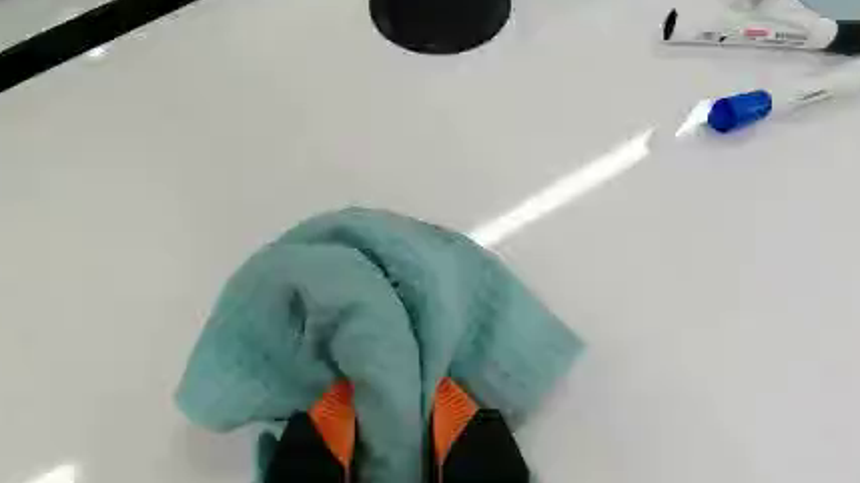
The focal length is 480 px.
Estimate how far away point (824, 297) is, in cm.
23.0
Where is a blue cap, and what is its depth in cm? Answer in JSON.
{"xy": [740, 111], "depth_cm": 25.1}
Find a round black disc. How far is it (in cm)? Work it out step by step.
Pixel: (440, 3)
Opposite edges: (369, 5), (510, 5)
Size in the image = 510 - 369 = 141 px
Physical size ≈ 9.0 cm
Distance from the camera = focal length · physical size / size in the image = 480 · 9.0 / 141 = 30.6 cm
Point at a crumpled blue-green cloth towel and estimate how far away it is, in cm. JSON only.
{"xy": [383, 285], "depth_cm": 15.4}
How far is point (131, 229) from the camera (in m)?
0.26
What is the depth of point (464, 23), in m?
0.30
